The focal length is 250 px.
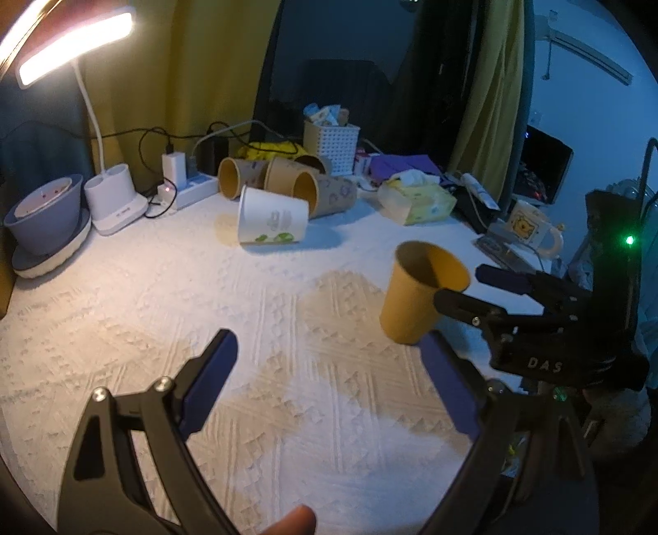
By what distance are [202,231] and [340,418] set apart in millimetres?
290

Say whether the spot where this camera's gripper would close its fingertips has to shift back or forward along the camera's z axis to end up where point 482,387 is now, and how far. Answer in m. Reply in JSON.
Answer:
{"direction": "back", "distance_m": 0.062}

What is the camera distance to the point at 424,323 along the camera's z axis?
0.654 ft

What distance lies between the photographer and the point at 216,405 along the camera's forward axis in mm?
152

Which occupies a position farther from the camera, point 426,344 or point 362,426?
point 362,426

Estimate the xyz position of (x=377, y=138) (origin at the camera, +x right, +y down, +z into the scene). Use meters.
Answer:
(0.228, -0.569, 1.007)

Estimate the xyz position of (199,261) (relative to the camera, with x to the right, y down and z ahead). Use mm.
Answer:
(-150, -6, 270)

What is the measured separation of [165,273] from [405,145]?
1151 millimetres

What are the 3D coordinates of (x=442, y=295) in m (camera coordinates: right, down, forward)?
(0.080, 0.020, 0.161)

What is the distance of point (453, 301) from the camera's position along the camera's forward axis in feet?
0.498

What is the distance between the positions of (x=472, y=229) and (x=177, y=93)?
0.601m

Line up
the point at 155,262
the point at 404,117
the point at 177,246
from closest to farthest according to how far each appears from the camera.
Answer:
the point at 155,262, the point at 177,246, the point at 404,117

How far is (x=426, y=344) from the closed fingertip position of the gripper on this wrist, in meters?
0.052

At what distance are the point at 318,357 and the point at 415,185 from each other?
336 mm

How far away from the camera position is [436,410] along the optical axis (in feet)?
0.564

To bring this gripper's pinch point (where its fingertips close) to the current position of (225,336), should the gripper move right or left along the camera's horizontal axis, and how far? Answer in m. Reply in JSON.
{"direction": "left", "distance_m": 0.045}

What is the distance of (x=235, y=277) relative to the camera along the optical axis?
259 mm

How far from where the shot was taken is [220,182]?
401mm

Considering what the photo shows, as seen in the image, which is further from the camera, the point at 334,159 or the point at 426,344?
the point at 334,159

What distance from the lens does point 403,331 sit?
0.697 feet

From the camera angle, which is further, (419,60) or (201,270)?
(419,60)

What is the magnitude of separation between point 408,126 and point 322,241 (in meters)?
1.010

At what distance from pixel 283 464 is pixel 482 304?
0.167 m

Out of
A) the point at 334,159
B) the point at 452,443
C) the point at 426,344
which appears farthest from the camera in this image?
the point at 334,159

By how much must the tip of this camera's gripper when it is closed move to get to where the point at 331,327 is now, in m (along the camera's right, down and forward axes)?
(0.005, 0.022, 0.100)

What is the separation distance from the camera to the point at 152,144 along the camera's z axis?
0.315m

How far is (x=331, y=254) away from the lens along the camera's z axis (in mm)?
316
